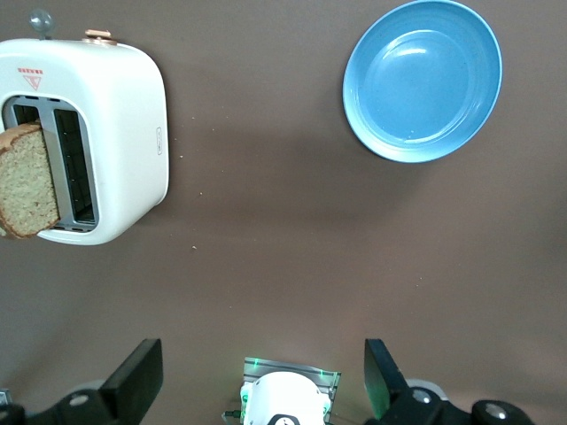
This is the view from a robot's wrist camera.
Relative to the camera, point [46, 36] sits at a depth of 13.4 in.
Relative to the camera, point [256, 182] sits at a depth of 21.0 in.
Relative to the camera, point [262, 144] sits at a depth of 20.0 in.
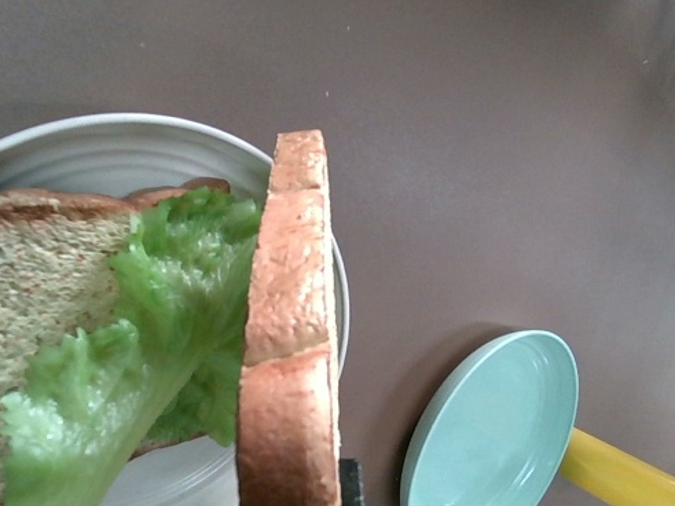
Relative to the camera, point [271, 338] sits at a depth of 4.1 in.
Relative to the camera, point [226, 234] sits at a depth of 8.5 in.
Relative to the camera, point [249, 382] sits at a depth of 3.8 in.
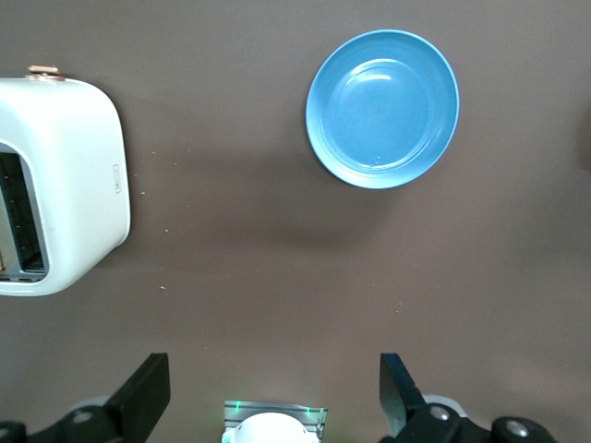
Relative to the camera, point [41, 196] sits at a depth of 13.7 in.
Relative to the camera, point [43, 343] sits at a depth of 24.0 in.
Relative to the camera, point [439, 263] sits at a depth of 22.5 in.
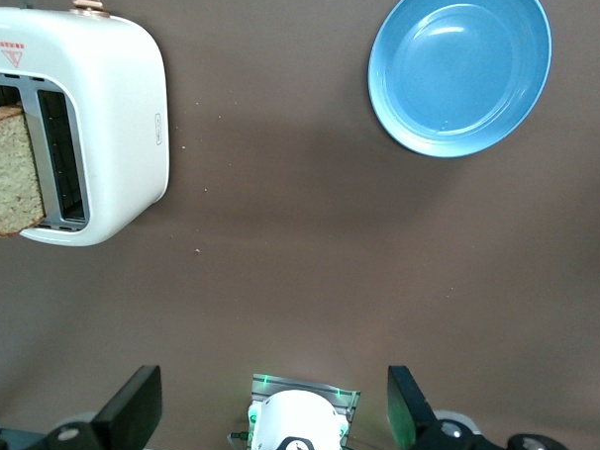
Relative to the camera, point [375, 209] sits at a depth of 21.1 in.
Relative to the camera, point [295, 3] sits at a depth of 17.2 in.
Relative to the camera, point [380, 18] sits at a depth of 17.2 in.
